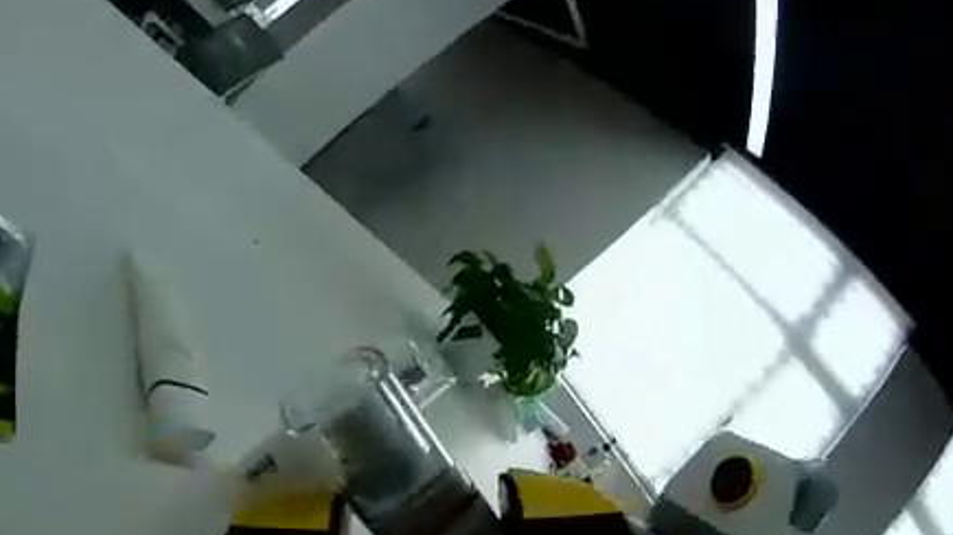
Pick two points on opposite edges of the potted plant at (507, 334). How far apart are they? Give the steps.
Physical size ≈ 31.7 cm
Endpoints: (504, 264), (511, 393)
Apparent size = √((511 − 504)² + (393 − 264)²) = 129 px
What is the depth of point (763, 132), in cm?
191.4
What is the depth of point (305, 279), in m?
0.68
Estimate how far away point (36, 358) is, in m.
0.19
